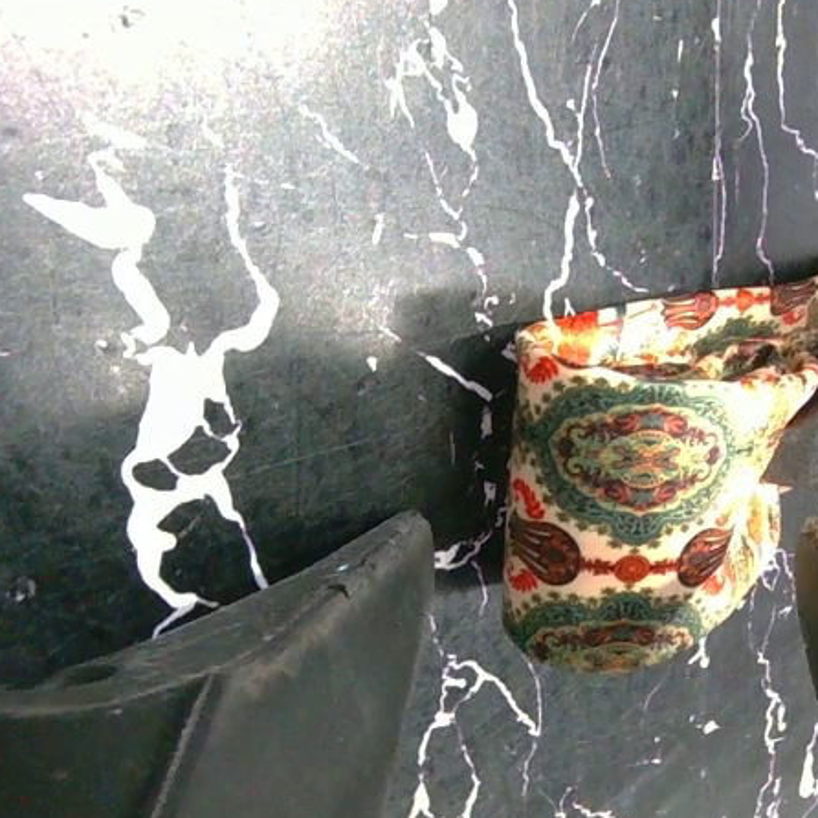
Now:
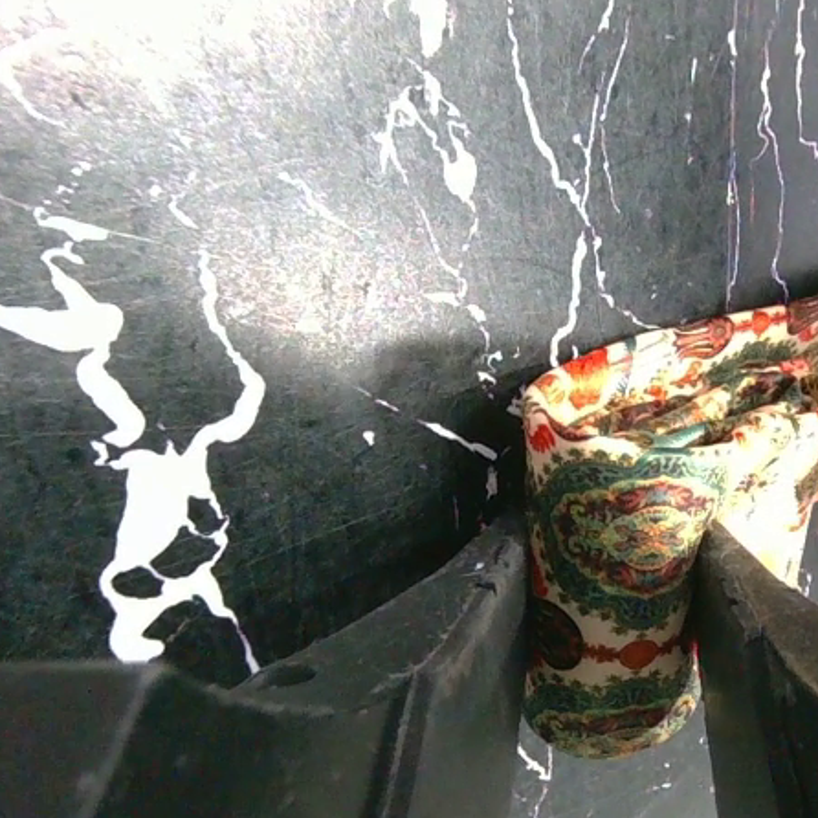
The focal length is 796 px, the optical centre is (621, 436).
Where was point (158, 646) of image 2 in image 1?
[171, 539]
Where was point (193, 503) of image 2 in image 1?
[209, 405]
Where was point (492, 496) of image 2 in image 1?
[486, 435]
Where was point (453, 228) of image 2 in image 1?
[455, 174]
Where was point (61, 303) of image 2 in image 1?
[102, 202]
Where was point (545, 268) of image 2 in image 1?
[540, 221]
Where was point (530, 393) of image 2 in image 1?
[524, 335]
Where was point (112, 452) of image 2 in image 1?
[139, 346]
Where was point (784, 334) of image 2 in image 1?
[766, 314]
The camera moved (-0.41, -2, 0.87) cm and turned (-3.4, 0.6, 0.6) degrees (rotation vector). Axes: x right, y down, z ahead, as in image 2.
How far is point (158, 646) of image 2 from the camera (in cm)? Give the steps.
In image 1: (171, 539)
Lens distortion: small
Corrected for the turn = (171, 539) rotated by (3.4, -0.6, -0.6) degrees = (164, 496)
Parallax in y = 496 - 646 = -150 px
Pixels from centre = 496 - 436 = 60 px
Depth = (focal length * move down - pixels from centre * move ahead) / parallax = (796 * (-2) - 60 * 0.87) / (-150) = (-1592 - 52.2) / (-150) = -1644.2 / (-150) = 11.0 cm
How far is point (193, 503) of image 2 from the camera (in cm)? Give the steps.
In image 1: (209, 405)
Lens distortion: small
Corrected for the turn = (209, 405) rotated by (3.4, -0.6, -0.6) degrees = (196, 362)
Parallax in y = 362 - 503 = -141 px
Pixels from centre = 362 - 436 = -74 px
Depth = (focal length * move down - pixels from centre * move ahead) / parallax = (796 * (-2) - (-74) * 0.87) / (-141) = (-1592 - (-64.38)) / (-141) = -1527.62 / (-141) = 10.8 cm
